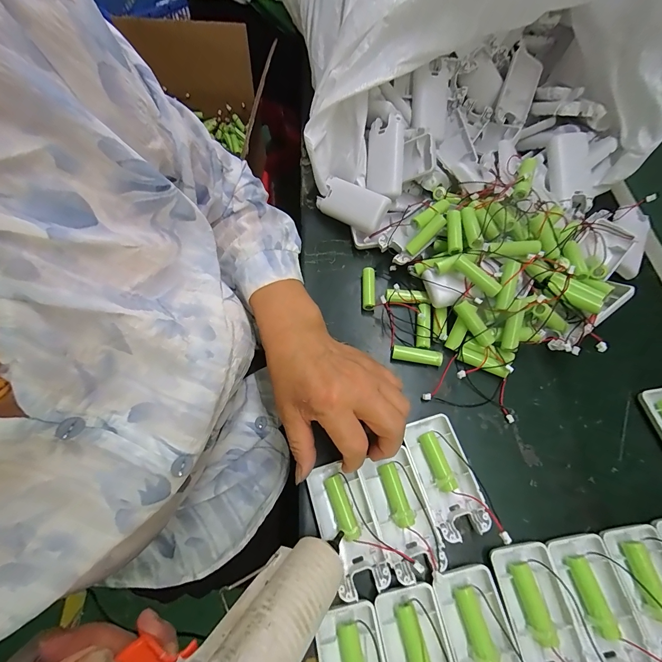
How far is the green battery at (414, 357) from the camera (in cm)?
33.6
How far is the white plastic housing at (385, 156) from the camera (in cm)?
39.1
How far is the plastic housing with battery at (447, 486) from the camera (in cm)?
28.5
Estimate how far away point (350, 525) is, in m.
0.263
